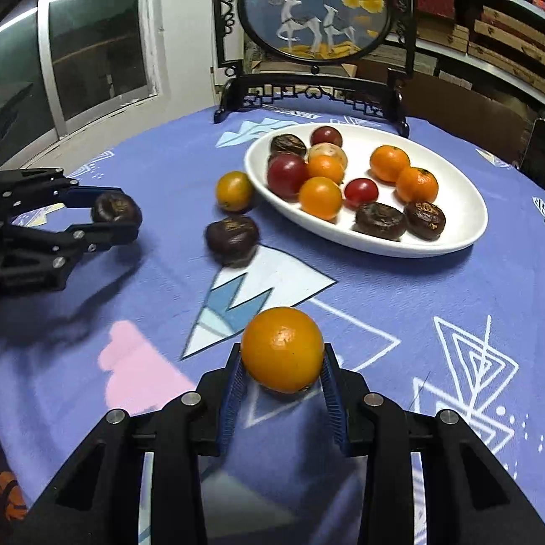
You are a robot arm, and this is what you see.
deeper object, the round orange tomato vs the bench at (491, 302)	the bench
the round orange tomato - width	35 mm
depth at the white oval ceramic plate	213 mm
